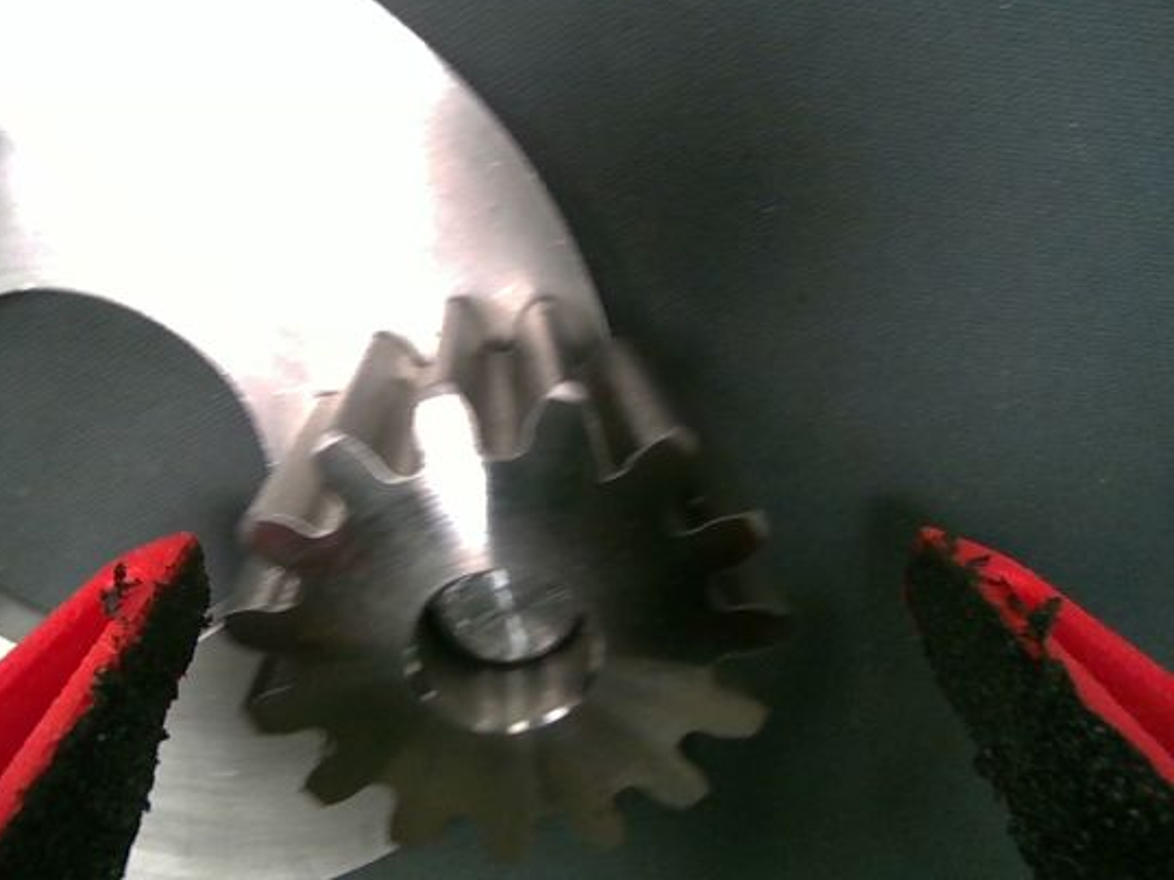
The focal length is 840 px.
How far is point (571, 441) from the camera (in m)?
0.07
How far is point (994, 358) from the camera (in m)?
0.11
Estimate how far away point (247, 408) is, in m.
0.11
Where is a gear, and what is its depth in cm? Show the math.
Position in the image: (493, 591)
Edge pixels: (327, 734), (694, 443)
Apparent size = sqrt((694 - 327)**2 + (734 - 443)**2) = 468 px
Real size ~ 4.5 cm
Distance from the camera = focal length * real size / apparent size = 840 * 4.5 / 468 = 8.1 cm
